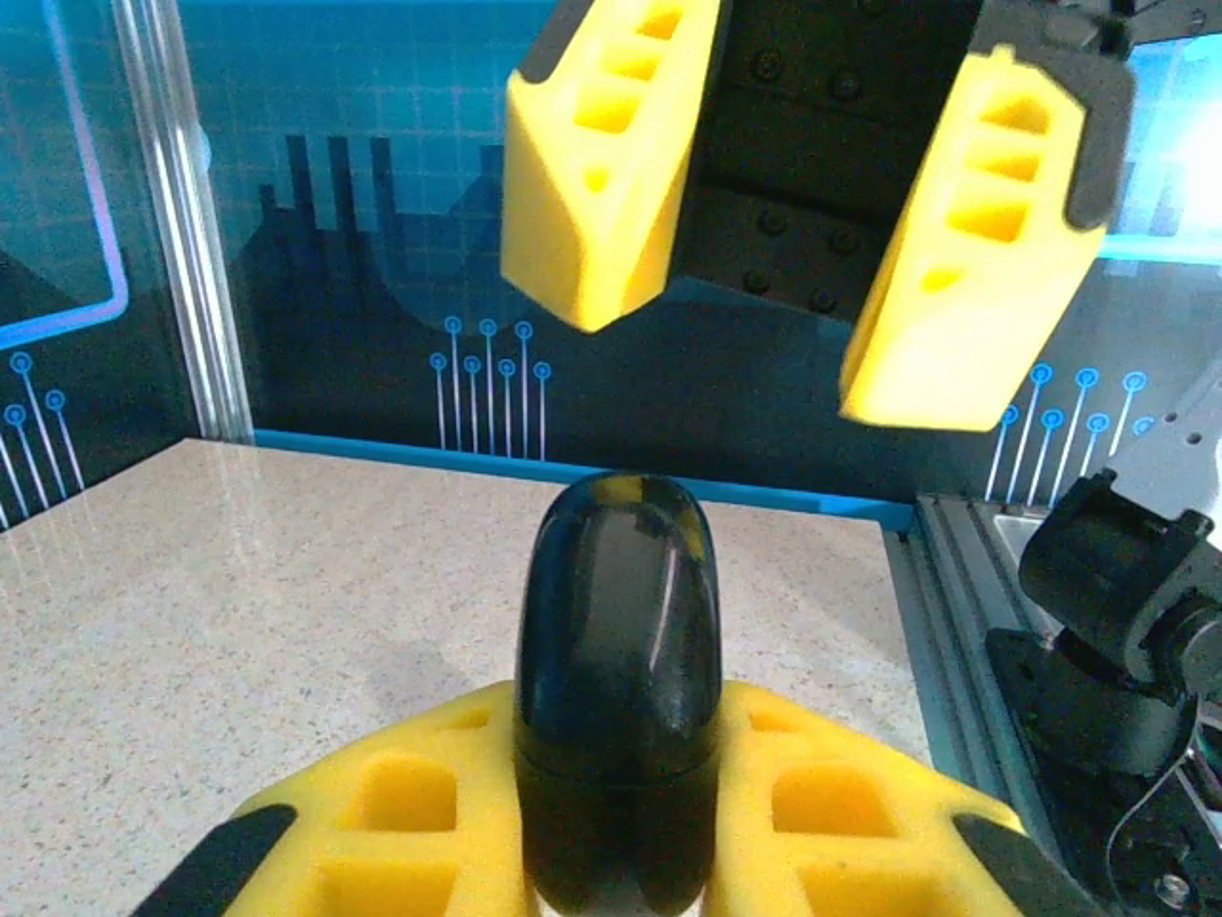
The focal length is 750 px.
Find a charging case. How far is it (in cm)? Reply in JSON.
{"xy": [615, 669], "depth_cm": 6.4}
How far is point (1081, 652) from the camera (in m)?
0.379
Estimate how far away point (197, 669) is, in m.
0.453
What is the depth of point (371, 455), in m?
0.790
